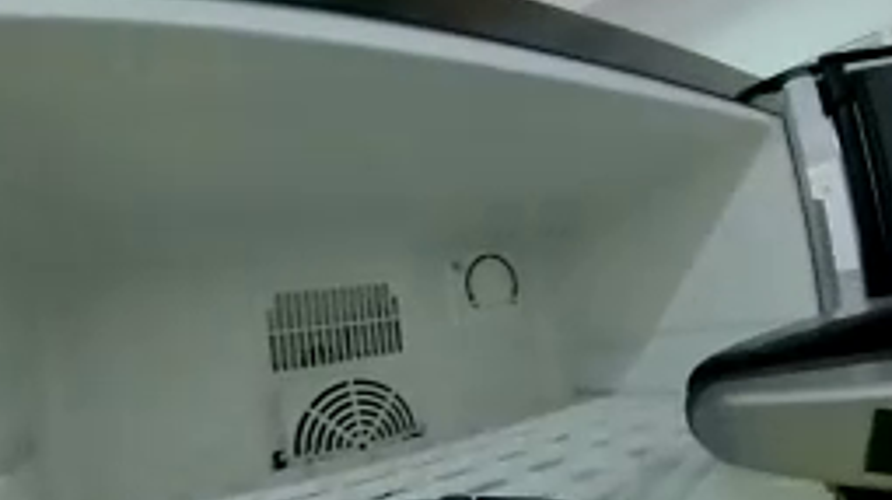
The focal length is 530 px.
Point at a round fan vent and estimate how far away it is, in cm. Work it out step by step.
Location: (355, 410)
Endpoints: (296, 426), (406, 404)
Size in the image = sqrt((406 - 296)^2 + (426 - 404)^2) = 112 px
Real size ≈ 7.1 cm
Depth = focal length * real size / size in the image = 530 * 7.1 / 112 = 33.6 cm
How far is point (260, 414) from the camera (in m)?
0.288
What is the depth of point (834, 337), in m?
0.161
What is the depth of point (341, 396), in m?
0.315
